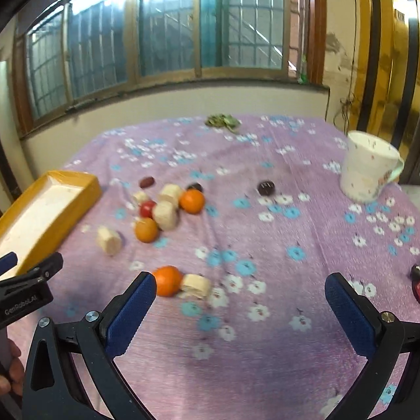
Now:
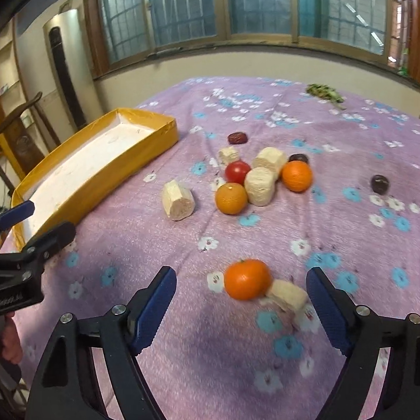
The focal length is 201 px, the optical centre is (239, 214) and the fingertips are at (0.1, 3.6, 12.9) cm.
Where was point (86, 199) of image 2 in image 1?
[40, 254]
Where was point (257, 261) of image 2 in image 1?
[169, 266]
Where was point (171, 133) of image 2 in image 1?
[95, 188]
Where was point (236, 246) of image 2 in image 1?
[156, 262]
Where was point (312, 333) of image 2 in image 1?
[223, 307]
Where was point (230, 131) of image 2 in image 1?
[140, 177]
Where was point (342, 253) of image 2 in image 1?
[237, 248]
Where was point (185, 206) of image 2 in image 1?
[115, 243]
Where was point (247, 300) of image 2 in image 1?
[170, 297]
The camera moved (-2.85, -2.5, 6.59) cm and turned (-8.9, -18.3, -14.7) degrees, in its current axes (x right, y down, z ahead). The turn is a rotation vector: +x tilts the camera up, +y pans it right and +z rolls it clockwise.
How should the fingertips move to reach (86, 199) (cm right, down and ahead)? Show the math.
Match in image 1: (40, 254)
Lens distortion: too large to triangulate
Estimated depth ≈ 20.5 cm
Right of the camera ≈ -19.9 cm
Down from the camera ≈ -2.0 cm
From the fingertips = (right, down, depth) − fingertips = (-19.9, -2.0, 20.5) − (0.1, 3.6, 12.9) = (-20.0, -5.6, 7.6) cm
Between the fingers? no
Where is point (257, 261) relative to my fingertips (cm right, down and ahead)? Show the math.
Match in image 1: (169, 266)
Lens distortion: small
Without the rotation = (169, 266) rotated by (8.9, 18.3, 14.7) degrees = (230, 222)
Shift in y = 222 − 261 = -39 px
Pixels from centre = 222 − 214 = 8 px
Depth = (focal length × move down − pixels from centre × move ahead) / shift = (201 × (-2.5) − 8 × 6.59) / (-39) = (-502.5 − 52.72) / (-39) = -555.22 / (-39) = 14.2 cm
Right of the camera = (x − centre x) × depth / focal length = (257 − 239) × 14.2 / 201 = 1.3 cm
Down from the camera = (y − centre y) × depth / focal length = (261 − 214) × 14.2 / 201 = 3.3 cm
From the fingertips = (right, down, depth) − fingertips = (1.3, 3.3, 14.2) − (0.1, 3.6, 12.9) = (1.2, -0.3, 1.3) cm
Between the fingers? maybe
